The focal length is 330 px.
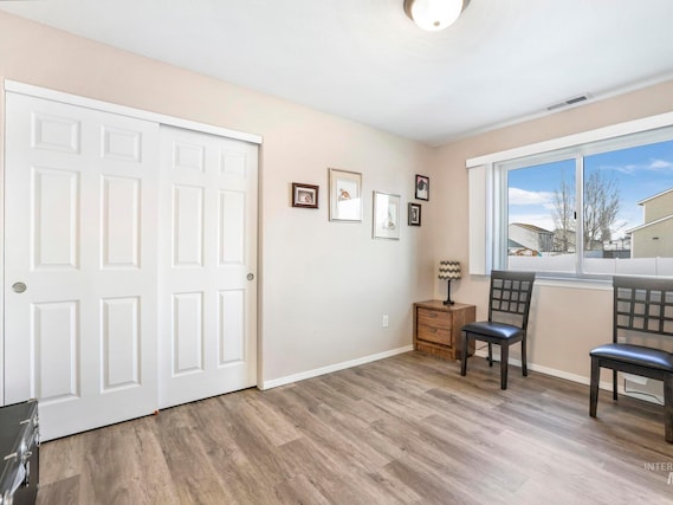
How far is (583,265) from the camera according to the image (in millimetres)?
2908

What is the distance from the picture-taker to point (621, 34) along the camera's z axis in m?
1.91

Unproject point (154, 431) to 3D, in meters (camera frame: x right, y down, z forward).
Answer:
(-1.16, 1.14, 2.16)

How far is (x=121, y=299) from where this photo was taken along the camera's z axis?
7.44 feet

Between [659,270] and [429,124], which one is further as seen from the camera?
[429,124]

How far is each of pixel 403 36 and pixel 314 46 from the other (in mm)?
576

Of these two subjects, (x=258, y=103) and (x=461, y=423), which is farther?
(x=258, y=103)

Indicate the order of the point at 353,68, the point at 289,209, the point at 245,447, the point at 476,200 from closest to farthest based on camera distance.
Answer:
1. the point at 245,447
2. the point at 353,68
3. the point at 289,209
4. the point at 476,200

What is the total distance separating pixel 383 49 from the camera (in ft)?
7.02

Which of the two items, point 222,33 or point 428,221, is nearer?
point 222,33

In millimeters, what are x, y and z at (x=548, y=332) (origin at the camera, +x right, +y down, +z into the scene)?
(2005, 760, 3018)

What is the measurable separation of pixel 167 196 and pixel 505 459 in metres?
2.75

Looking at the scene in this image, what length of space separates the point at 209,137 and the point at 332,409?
227 centimetres

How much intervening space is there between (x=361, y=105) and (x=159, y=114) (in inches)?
64.7

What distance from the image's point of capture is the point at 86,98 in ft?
6.99

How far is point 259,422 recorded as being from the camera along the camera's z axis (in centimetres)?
225

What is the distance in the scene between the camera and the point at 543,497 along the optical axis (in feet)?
4.95

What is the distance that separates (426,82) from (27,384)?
10.9 ft

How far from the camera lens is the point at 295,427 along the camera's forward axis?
7.15 ft

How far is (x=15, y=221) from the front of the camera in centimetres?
197

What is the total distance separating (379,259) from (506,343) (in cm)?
148

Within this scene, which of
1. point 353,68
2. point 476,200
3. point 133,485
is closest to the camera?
point 133,485

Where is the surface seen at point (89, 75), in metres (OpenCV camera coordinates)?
(-1.55, -1.12, 2.15)
